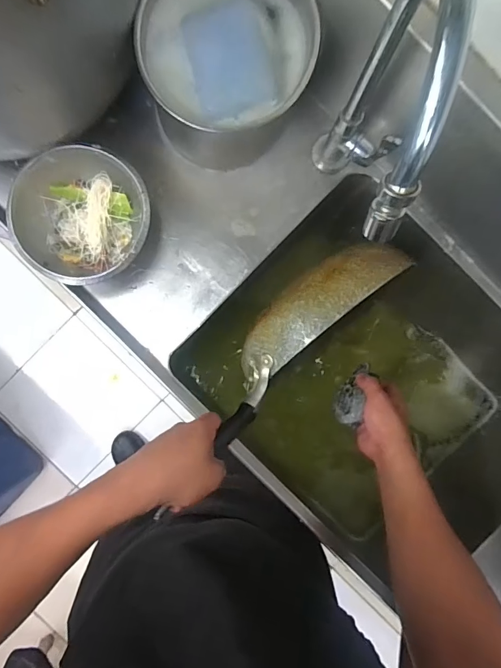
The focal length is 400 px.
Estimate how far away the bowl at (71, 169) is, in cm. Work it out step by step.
Opposite edges: (6, 214), (150, 214)
Physical size ≈ 16.5 cm
Size in the image = 150 - 6 = 144 px
Depth = focal length * physical size / size in the image = 400 * 16.5 / 144 = 45.8 cm
